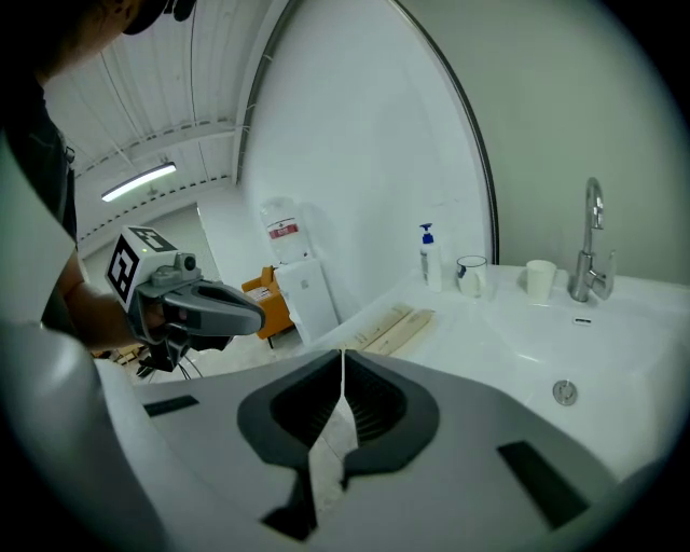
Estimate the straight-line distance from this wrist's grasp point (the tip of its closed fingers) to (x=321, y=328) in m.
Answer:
1.209

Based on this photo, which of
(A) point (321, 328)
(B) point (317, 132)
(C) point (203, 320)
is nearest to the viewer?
(C) point (203, 320)

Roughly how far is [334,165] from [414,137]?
1.449 feet

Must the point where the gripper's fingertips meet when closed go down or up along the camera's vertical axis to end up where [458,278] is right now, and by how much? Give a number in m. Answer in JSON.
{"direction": "up", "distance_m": 0.039}

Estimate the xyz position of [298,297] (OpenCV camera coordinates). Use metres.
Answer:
(-0.327, 0.165, 1.106)

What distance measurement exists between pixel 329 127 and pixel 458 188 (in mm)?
685

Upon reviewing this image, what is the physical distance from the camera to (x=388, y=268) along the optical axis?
72.3 centimetres

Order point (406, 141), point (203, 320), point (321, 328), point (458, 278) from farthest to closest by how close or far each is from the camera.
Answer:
point (321, 328), point (406, 141), point (458, 278), point (203, 320)

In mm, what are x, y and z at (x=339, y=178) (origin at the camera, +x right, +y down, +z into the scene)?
(-30, -476, 750)

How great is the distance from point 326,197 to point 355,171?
0.923 feet

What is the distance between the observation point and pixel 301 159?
936 mm

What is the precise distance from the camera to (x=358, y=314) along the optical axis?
16.56 inches

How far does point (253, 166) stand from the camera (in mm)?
1858

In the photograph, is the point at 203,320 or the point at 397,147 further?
the point at 397,147

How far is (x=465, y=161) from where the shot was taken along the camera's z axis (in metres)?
0.331

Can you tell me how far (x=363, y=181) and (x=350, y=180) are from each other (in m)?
0.083

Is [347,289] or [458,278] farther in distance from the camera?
[347,289]

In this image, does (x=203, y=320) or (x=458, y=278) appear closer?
(x=203, y=320)

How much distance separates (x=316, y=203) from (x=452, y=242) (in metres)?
0.825

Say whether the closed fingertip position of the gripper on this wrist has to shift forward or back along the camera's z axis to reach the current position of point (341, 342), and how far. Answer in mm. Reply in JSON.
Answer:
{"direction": "forward", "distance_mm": 233}

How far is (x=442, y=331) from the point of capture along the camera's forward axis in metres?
0.308

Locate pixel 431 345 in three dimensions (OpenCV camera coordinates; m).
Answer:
(0.170, 0.142, 0.283)

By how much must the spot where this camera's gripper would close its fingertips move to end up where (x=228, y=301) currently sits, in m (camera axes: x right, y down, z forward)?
(-0.132, -0.020, 0.062)

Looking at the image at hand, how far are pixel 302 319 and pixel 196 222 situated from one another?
378.1 cm

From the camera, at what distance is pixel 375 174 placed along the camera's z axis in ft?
1.913

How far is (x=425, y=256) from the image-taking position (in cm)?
43.3

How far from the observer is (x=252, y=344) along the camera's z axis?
174.9 centimetres
